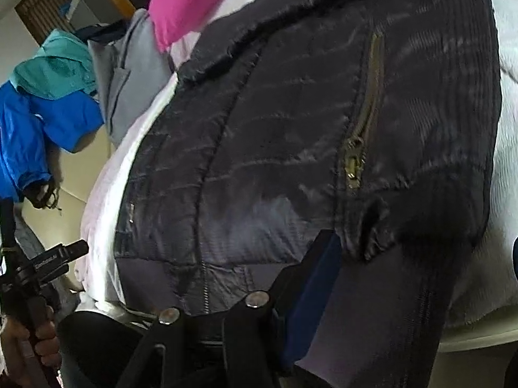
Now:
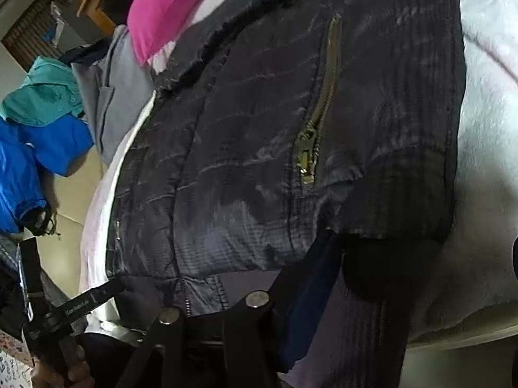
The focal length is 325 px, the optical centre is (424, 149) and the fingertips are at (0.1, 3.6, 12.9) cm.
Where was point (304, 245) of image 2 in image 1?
[348, 242]
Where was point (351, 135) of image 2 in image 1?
[399, 148]
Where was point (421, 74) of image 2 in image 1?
[469, 101]
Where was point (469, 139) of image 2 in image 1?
[502, 160]
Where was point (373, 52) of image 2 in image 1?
[420, 74]
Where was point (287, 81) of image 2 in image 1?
[328, 89]
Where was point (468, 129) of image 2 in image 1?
[501, 151]
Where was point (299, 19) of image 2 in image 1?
[338, 30]
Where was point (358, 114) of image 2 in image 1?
[405, 129]
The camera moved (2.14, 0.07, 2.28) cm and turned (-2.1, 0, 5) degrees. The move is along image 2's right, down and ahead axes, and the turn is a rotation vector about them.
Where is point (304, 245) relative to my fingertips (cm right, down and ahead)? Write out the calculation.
Match in image 1: (348, 242)
Lens distortion: too large to triangulate
Estimated depth ≈ 14.3 cm
Right of the camera ≈ -5.7 cm
Down from the camera ≈ 4.6 cm
From the fingertips = (right, down, depth) - fingertips = (-5.7, 4.6, 14.3) - (0.1, 3.6, 12.9) = (-5.8, 1.0, 1.4) cm
Between the fingers? no
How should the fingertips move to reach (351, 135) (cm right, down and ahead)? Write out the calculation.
Match in image 1: (399, 148)
Lens distortion: small
Corrected for the turn = (399, 148) rotated by (2.1, 0, -5) degrees = (398, 138)
Shift in x = 398 - 351 = 47 px
Pixels from centre = 398 - 424 = -26 px
Depth = (focal length * move right - pixels from centre * move ahead) / shift = (325 * 2.14 - (-26) * 2.28) / 47 = (695.5 - (-59.28)) / 47 = 754.78 / 47 = 16.1 cm
Right of the camera = (x - centre x) * depth / focal length = (351 - 424) * 16.1 / 325 = -3.6 cm
Down from the camera = (y - centre y) * depth / focal length = (135 - 149) * 16.1 / 325 = -0.7 cm
From the fingertips = (right, down, depth) - fingertips = (-3.6, -0.7, 16.1) - (0.1, 3.6, 12.9) = (-3.7, -4.3, 3.2) cm
Between the fingers? no
